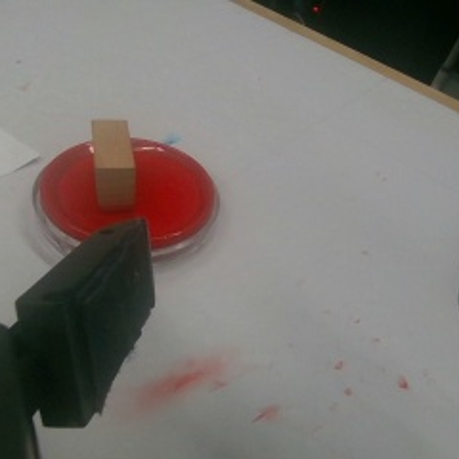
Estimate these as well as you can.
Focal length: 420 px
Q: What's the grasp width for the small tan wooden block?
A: 1.3 cm
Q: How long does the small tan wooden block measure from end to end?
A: 3.8 cm
